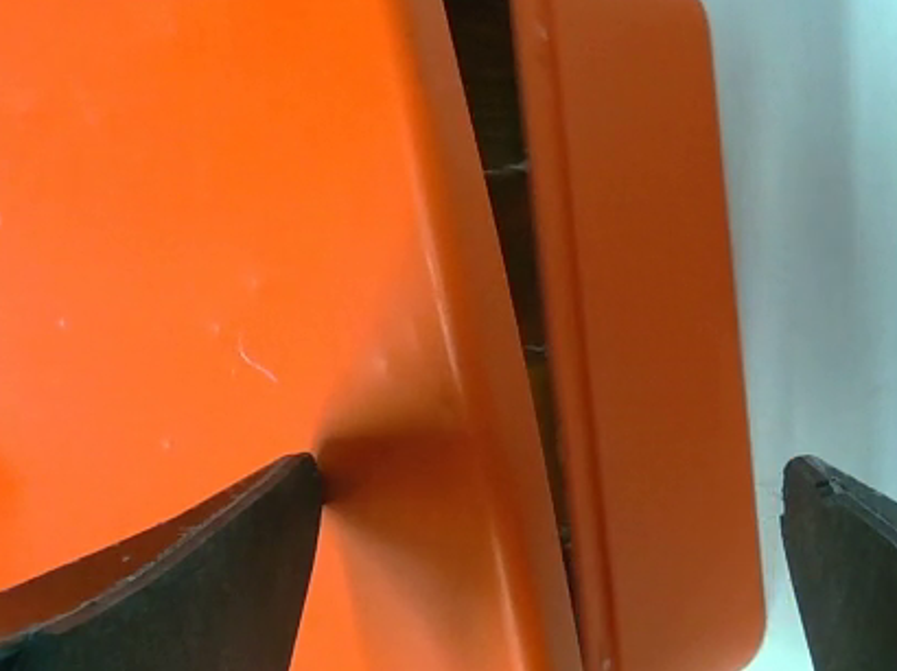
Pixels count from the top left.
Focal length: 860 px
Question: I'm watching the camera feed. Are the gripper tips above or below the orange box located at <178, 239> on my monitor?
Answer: below

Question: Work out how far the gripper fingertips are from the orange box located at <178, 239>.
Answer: 7.6 centimetres

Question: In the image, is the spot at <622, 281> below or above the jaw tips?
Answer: above

